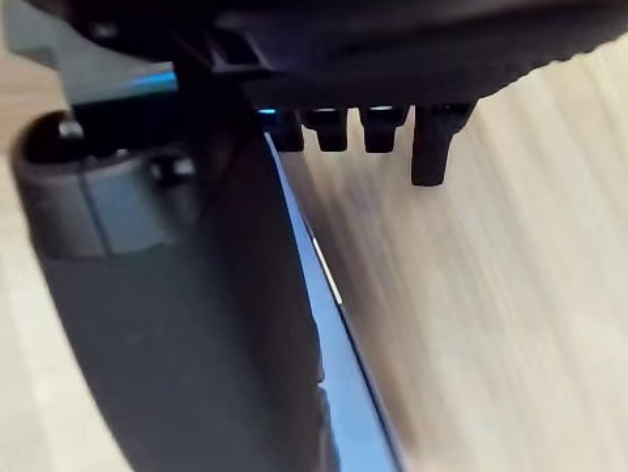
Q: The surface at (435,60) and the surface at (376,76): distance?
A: 1.0 cm
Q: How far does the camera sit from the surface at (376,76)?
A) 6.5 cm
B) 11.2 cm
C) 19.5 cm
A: A
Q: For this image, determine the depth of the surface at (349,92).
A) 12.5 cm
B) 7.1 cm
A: B
